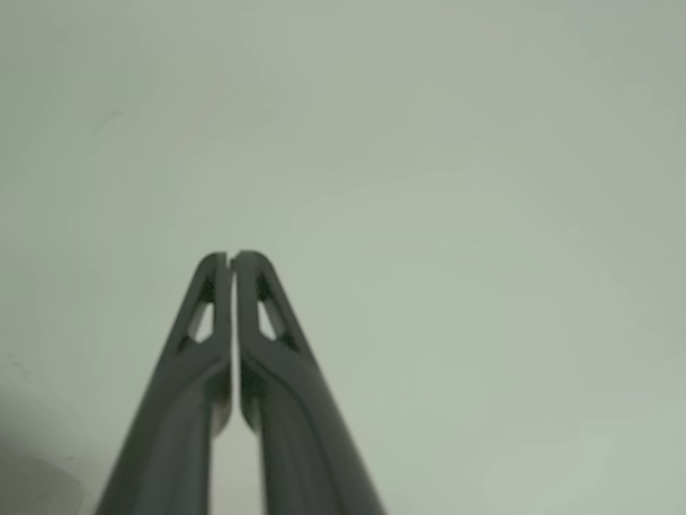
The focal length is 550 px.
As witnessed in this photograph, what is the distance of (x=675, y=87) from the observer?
0.640m

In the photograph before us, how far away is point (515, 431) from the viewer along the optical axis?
0.903 metres

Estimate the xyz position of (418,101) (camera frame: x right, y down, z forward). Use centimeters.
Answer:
(7.8, -16.5, 60.3)

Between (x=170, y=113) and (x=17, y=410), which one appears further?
(x=17, y=410)

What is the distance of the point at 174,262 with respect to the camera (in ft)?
2.142

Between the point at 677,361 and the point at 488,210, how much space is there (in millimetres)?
386

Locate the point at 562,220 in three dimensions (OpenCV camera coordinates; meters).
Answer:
(0.252, -0.046, 0.712)

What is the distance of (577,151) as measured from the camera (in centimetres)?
66.5

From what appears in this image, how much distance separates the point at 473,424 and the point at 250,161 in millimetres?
535

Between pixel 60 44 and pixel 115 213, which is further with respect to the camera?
pixel 115 213

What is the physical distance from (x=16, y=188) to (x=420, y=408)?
2.070ft

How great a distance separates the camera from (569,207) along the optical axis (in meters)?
0.703

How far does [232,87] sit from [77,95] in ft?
0.542

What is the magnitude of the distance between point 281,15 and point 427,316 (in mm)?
425

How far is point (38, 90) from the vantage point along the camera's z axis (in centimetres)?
51.5

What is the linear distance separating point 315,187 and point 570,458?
0.624 metres

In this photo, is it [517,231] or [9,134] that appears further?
[517,231]

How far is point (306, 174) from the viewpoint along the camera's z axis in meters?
0.625

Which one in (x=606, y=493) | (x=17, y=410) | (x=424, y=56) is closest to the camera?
(x=424, y=56)

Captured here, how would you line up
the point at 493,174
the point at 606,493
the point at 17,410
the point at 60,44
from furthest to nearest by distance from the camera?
1. the point at 606,493
2. the point at 17,410
3. the point at 493,174
4. the point at 60,44

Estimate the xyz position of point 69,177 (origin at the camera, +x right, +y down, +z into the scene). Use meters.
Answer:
(-0.306, -0.090, 0.571)

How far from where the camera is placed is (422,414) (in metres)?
0.859

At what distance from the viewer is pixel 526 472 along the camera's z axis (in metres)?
0.959
